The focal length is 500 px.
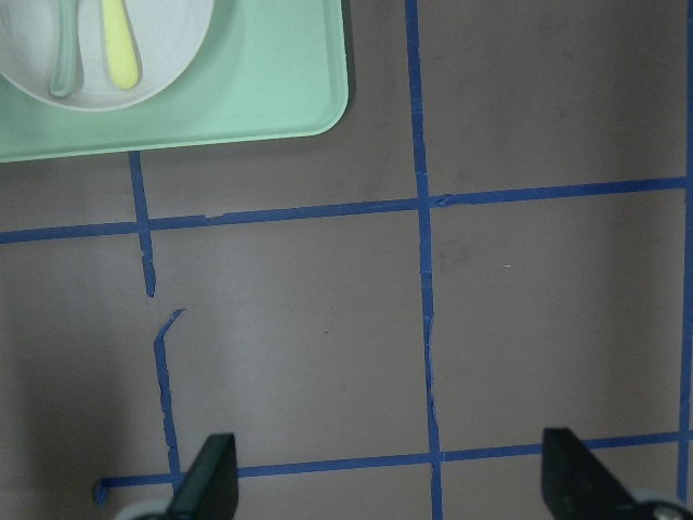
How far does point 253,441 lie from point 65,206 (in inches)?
10.54

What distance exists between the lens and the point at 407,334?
457 mm

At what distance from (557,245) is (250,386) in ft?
0.997

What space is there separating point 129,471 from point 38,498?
92mm

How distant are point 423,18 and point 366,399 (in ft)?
1.097

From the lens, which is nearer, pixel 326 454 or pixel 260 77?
pixel 260 77

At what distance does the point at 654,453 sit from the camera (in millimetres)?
484

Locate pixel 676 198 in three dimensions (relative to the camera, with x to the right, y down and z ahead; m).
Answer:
(0.290, -0.055, 0.442)

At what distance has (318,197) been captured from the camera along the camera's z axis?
434mm

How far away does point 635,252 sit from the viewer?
1.476 ft

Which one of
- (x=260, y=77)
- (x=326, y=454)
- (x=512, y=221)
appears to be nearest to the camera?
(x=260, y=77)

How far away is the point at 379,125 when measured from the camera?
1.396ft

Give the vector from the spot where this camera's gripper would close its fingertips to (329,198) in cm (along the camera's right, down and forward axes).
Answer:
(-2.8, -11.2, 27.4)

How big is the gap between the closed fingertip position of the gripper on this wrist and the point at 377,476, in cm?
35.3

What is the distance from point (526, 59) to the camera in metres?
0.420

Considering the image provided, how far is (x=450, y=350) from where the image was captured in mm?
461

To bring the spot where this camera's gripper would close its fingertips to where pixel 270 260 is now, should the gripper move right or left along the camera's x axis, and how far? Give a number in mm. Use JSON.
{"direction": "left", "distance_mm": 81}

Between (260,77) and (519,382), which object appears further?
(519,382)

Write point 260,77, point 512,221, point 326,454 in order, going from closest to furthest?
point 260,77
point 512,221
point 326,454

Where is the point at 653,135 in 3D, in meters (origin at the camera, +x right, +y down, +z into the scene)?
(0.264, -0.108, 0.433)

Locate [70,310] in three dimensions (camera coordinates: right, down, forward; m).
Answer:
(-0.245, 0.043, 0.445)

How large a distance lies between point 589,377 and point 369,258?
23.5 cm

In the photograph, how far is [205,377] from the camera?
0.458m

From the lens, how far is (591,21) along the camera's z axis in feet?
1.363

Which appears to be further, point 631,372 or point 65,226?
point 631,372

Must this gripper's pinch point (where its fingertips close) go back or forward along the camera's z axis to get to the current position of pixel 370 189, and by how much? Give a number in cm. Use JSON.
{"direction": "forward", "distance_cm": 27.4}

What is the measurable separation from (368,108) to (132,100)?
0.628ft
